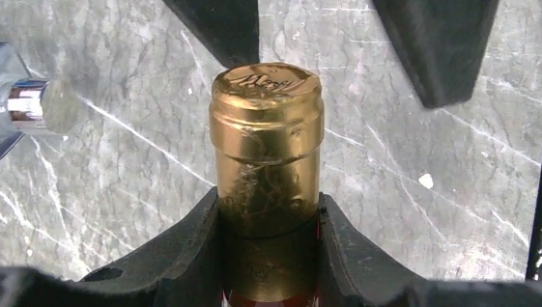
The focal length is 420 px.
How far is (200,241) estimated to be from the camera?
3.80 inches

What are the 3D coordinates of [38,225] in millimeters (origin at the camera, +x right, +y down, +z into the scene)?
(-182, 56, 335)

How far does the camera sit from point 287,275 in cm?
11.5

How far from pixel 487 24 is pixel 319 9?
23.7cm

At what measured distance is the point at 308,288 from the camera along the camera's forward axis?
12.1 centimetres

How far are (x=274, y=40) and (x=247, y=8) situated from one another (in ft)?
0.537

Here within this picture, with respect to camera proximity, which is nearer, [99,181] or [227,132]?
[227,132]

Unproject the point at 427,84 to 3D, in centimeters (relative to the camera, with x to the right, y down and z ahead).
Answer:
(3.0, -1.3, 7.8)

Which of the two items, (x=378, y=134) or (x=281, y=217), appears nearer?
(x=281, y=217)

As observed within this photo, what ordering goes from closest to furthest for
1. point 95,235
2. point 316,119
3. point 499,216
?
point 316,119, point 499,216, point 95,235

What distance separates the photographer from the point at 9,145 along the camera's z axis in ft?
0.859

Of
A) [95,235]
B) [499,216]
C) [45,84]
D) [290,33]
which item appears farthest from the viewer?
[95,235]

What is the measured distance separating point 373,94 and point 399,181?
6.4 cm

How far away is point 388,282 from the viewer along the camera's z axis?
7.2 centimetres

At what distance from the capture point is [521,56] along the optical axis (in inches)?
10.66

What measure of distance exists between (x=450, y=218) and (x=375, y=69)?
11.5cm

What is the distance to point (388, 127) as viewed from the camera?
28.6 centimetres

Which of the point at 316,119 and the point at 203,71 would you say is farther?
the point at 203,71

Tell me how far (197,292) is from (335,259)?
0.029 m

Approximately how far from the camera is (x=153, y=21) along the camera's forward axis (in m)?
0.323

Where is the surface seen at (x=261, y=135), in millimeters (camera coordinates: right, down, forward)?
(-2, -4, 95)

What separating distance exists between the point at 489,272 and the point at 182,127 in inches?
9.38

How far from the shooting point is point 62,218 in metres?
0.331
